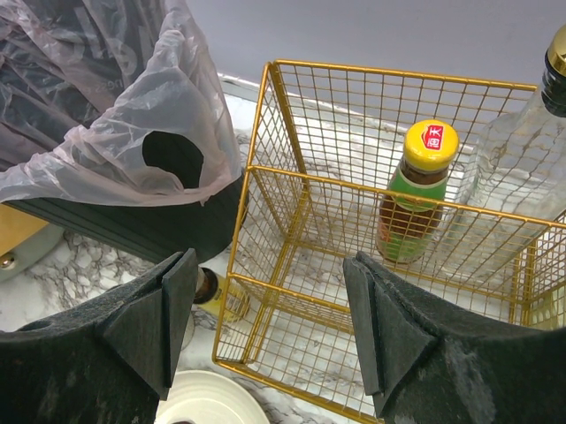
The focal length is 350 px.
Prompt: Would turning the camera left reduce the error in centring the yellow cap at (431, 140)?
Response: No

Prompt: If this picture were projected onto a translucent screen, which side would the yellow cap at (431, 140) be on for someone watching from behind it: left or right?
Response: Left

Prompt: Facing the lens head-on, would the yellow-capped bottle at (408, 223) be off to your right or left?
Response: Left

